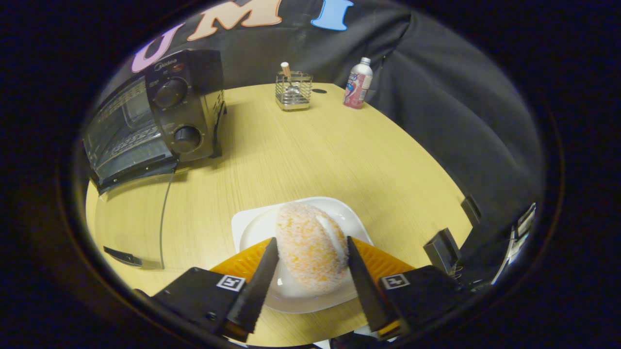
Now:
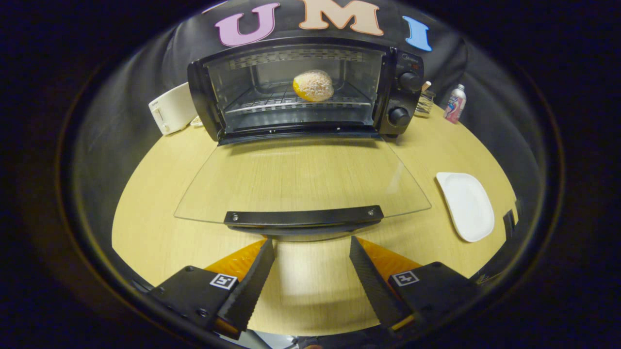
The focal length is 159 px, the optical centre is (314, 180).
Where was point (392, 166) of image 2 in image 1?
[189, 203]
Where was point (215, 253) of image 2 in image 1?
out of view
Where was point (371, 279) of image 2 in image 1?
on the gripper
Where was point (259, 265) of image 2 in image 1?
on the gripper
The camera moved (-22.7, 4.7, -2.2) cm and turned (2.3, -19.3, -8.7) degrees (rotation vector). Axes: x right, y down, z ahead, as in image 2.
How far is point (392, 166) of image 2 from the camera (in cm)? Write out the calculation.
Same point in image 1: (189, 203)
Lens distortion: too large to triangulate
Estimated depth ≈ 22.5 cm
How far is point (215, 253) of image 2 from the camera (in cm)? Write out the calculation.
Same point in image 1: out of view, so can't triangulate
Estimated depth ≈ 13.9 cm
